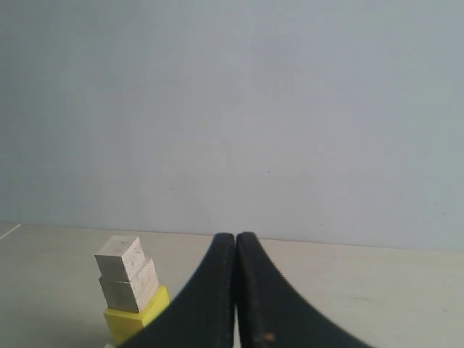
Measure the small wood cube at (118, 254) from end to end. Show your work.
Actual size ~ 5.7 cm
Opposite edges: (113, 236), (127, 281)
Size in pixels = sqrt((127 - 113)**2 + (281 - 236)**2) = 47 px
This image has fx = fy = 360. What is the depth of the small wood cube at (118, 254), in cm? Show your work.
Distance from the camera = focal length * actual size / size in pixels = 360 * 5.7 / 47 = 43.7 cm
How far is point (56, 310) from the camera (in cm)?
67.2
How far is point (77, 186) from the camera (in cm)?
87.6
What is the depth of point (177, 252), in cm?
76.4
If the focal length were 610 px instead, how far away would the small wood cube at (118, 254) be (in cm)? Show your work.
Distance from the camera = focal length * actual size / size in pixels = 610 * 5.7 / 47 = 74.0 cm
